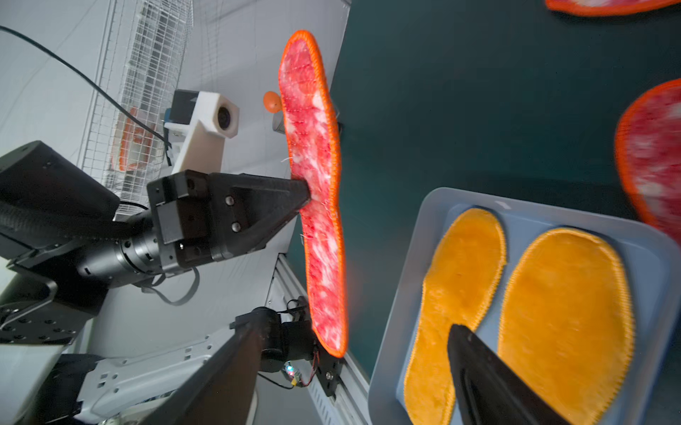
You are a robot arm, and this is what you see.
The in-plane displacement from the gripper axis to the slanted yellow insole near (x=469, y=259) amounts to 12.3 cm right and 6.6 cm down.
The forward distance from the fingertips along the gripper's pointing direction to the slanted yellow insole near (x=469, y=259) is 13.6 cm.
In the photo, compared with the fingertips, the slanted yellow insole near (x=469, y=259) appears higher.
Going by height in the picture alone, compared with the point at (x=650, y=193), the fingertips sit lower.
